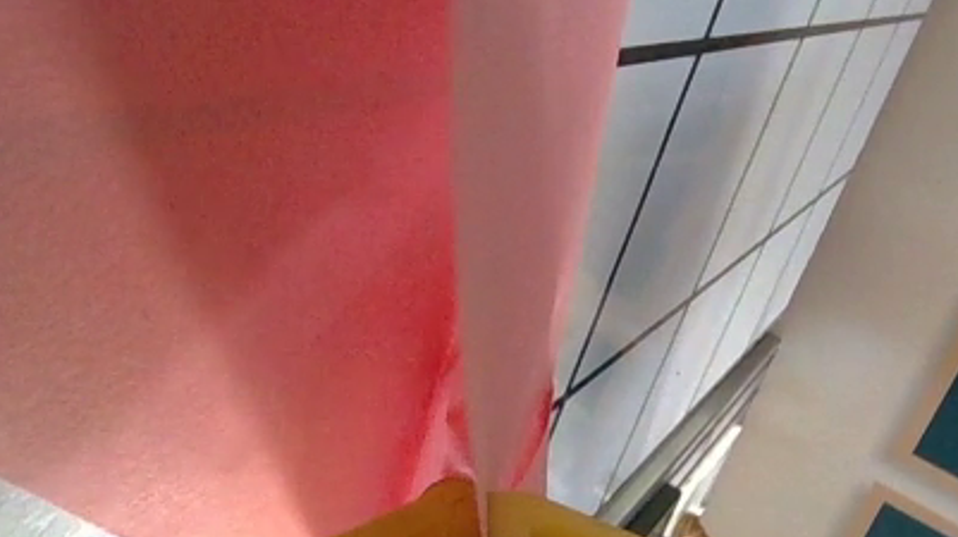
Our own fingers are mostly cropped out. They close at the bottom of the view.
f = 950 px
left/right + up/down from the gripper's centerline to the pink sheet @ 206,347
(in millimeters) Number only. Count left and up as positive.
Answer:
(31, 8)
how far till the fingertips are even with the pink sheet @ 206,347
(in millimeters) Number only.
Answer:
20
